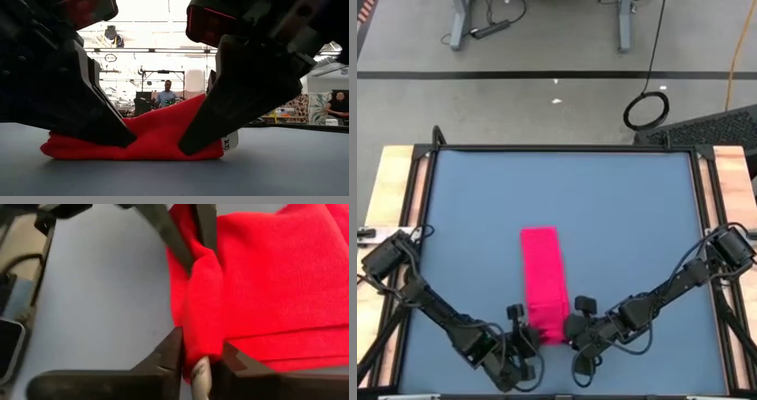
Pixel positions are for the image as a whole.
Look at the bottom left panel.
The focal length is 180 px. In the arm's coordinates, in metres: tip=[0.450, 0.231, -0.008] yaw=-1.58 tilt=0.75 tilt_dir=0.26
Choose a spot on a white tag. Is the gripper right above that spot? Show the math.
White tag: pixel (198, 373)
Going straight down, the gripper lands at: (192, 332)
Gap right in the picture ≈ 0.007 m
Gap up in the picture ≈ -0.024 m
Picture right, in the arm's axes = (cos(yaw), sin(yaw)) = (cos(-1.58), sin(-1.58)) = (-0.009, -1.000)
Picture up, in the arm's axes = (-sin(yaw), cos(yaw)) = (1.000, -0.009)
Move = gap right × picture right + gap up × picture up = 0.007 × (-0.009, -1.000) + (-0.024) × (1.000, -0.009) = (-0.024, -0.007) m
New position = tip + move = (0.450, 0.231) + (-0.024, -0.007) = (0.426, 0.224) m
Distance to move = √((-0.024)² + (-0.007)²) = 0.025 m
Lined up (within 0.02 m)? 0.025 ≥ 0.02, so no
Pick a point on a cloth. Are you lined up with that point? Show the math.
Cloth: pixel (262, 275)
Going straight down, the gripper lands at: (192, 332)
Gap right in the picture ≈ 0.046 m
Gap up in the picture ≈ 0.034 m
Picture right, in the arm's axes = (cos(yaw), sin(yaw)) = (cos(-1.58), sin(-1.58)) = (-0.009, -1.000)
Picture up, in the arm's axes = (-sin(yaw), cos(yaw)) = (1.000, -0.009)
Move = gap right × picture right + gap up × picture up = 0.046 × (-0.009, -1.000) + 0.034 × (1.000, -0.009) = (0.034, -0.046) m
New position = tip + move = (0.450, 0.231) + (0.034, -0.046) = (0.484, 0.185) m
Distance to move = √(0.034² + (-0.046)²) = 0.057 m
Lined up (within 0.02 m)? 0.057 ≥ 0.02, so no
